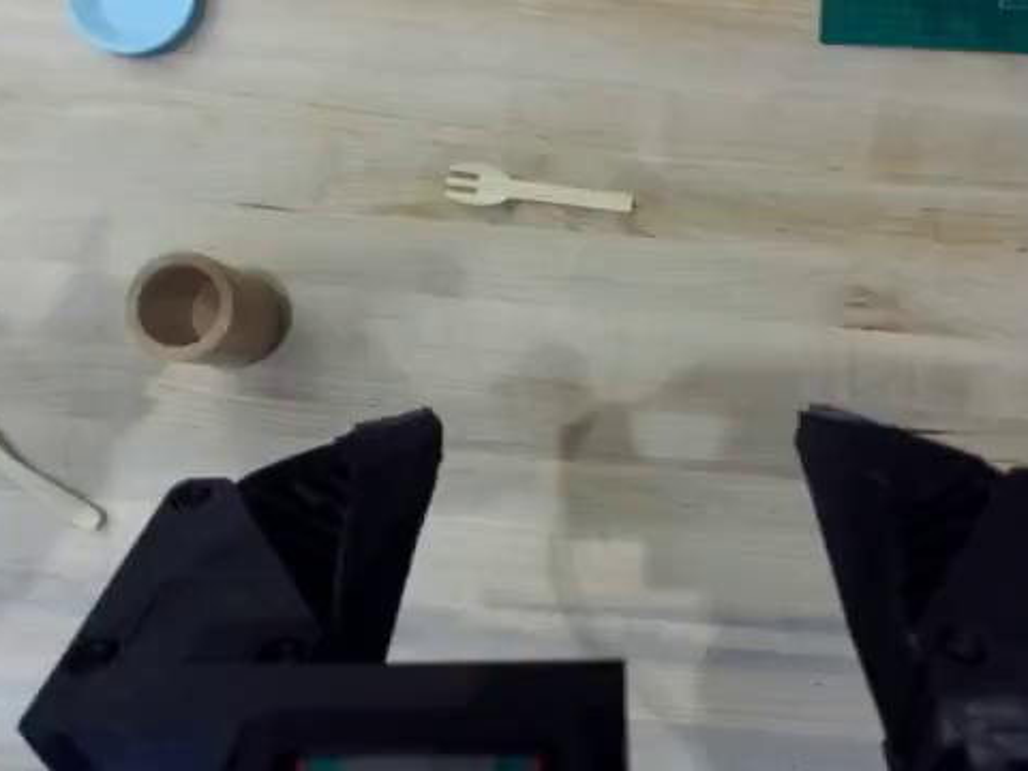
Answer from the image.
Quick one: depth of the fork? No need to be exact. Tell me briefly. -> 471 mm from the camera.
narrower than 100 mm, the cup? Write 1 for yes and 0 for no. -> 1
What depth would a depth sensor at the camera report for the spoon? No need to be exact. Tell me briefly. -> The camera is 462 mm from the spoon.
Camera distance of the cup? No need to be exact. Tell me briefly. -> Looks like 443 mm.
